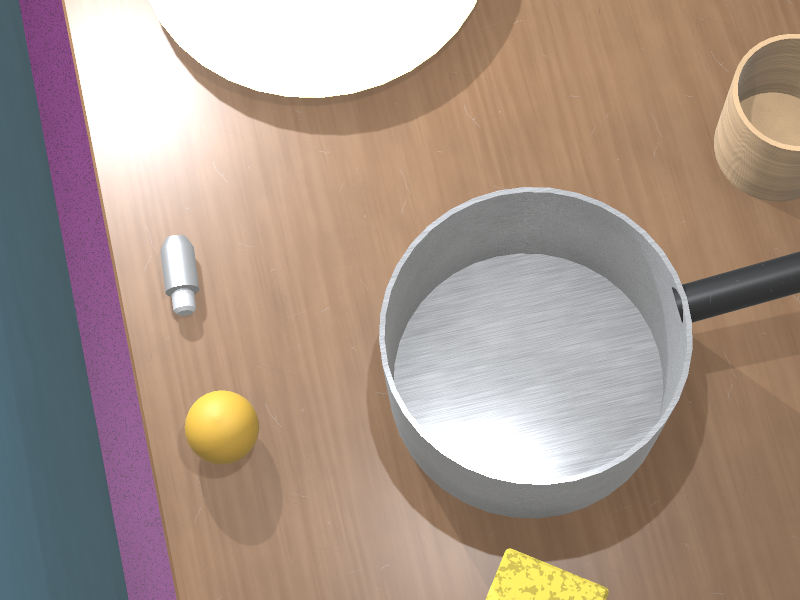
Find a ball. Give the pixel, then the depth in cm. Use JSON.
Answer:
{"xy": [221, 427], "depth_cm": 102.5}

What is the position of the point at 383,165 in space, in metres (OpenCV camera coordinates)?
(-0.010, -0.083, 1.121)

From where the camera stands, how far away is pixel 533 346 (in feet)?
3.531

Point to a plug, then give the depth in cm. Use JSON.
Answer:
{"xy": [180, 273], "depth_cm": 107.9}

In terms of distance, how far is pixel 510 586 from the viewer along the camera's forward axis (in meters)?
1.006

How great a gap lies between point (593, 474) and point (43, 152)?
1257mm

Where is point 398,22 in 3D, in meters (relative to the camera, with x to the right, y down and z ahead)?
(-0.001, -0.175, 1.144)

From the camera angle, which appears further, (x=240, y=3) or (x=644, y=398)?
(x=240, y=3)

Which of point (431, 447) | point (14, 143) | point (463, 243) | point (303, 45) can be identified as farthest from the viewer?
point (14, 143)

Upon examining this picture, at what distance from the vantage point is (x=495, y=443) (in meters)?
1.057

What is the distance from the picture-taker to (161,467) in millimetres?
1061

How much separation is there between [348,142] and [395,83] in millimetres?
50

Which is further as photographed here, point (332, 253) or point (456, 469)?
point (332, 253)

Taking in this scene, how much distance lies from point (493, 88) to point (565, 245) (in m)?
0.124

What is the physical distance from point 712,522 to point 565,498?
10.0 centimetres

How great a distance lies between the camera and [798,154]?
40.93 inches

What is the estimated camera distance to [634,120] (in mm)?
1127

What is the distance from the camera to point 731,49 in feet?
3.745

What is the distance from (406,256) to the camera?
99.9 centimetres
